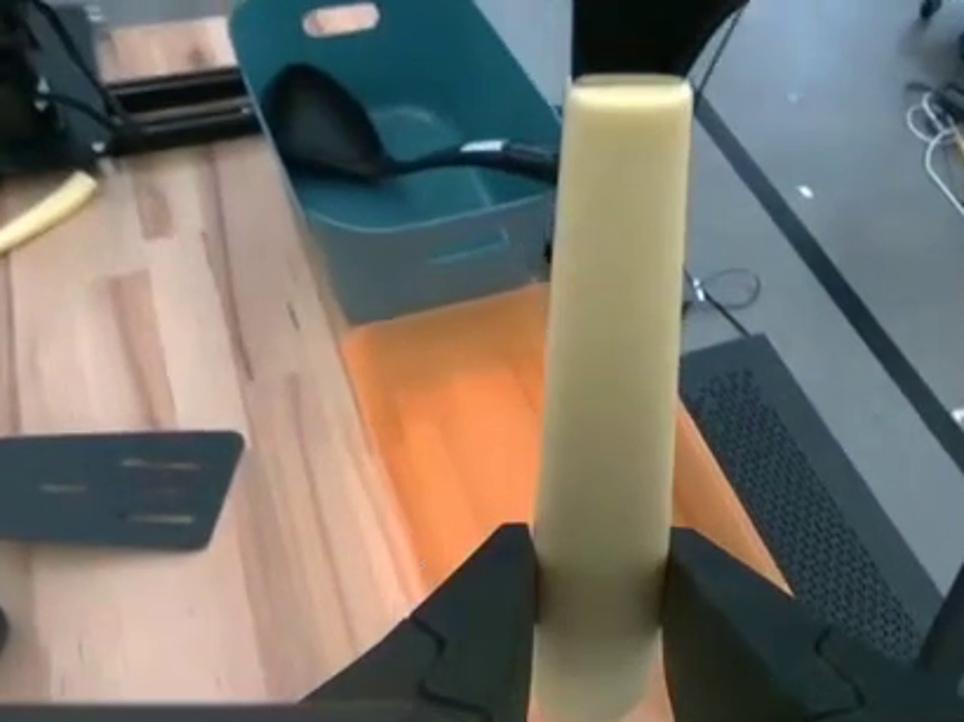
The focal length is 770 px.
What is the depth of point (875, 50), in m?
2.400
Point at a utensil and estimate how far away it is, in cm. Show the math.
Position in the image: (123, 490)
Endpoints: (32, 437), (34, 541)
Apparent span = sqrt((34 - 32)^2 + (541 - 437)^2) = 104 px
True span: about 6.4 cm
Depth = focal length * true span / apparent span = 770 * 6.4 / 104 = 47.4 cm
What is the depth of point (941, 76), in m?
2.361
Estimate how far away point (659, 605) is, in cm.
9.9
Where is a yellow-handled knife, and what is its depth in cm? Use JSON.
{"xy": [64, 201], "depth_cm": 58.3}
